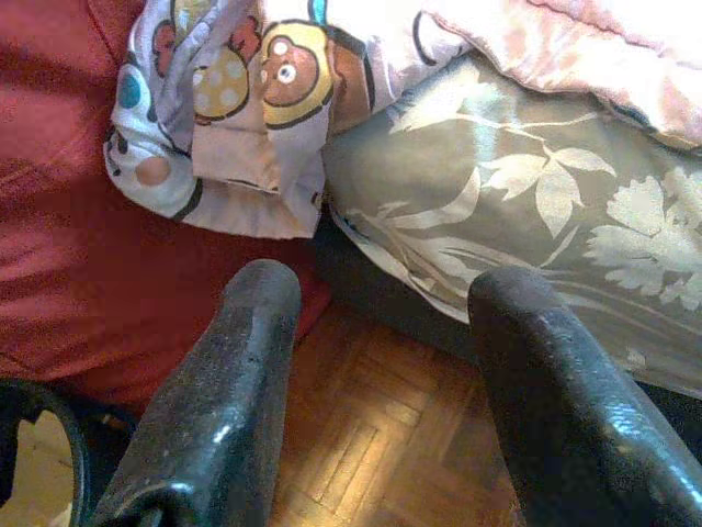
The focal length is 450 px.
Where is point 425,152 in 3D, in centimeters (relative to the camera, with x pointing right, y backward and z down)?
(6.0, -34.8, -8.7)

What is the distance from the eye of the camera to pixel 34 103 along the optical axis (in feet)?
1.133

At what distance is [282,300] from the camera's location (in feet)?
0.279

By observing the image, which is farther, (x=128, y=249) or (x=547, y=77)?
(x=128, y=249)

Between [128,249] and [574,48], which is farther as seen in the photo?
[128,249]

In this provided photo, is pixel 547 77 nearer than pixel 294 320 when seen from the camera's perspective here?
No

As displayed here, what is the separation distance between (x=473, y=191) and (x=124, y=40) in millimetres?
334

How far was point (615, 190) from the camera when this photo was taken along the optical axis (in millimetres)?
293

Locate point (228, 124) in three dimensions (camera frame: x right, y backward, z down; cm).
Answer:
(-9.8, -36.3, -11.3)

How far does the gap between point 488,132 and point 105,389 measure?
50.0 cm

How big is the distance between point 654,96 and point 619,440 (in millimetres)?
295

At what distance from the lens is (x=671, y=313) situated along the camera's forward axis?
0.310 meters

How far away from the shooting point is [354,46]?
30.8cm

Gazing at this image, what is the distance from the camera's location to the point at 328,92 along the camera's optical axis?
313 millimetres

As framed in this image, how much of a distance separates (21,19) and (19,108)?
62 mm

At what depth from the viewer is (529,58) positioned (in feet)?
1.041

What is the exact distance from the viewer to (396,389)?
2.186ft

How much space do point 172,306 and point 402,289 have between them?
273 mm

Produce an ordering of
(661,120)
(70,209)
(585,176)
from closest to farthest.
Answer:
(661,120) < (585,176) < (70,209)

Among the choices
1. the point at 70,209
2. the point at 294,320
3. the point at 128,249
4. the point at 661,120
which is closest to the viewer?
the point at 294,320

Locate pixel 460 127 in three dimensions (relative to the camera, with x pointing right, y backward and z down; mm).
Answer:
(85, -336, -103)

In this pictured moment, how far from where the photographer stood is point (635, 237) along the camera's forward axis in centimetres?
29.3

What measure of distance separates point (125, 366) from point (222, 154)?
0.303 meters
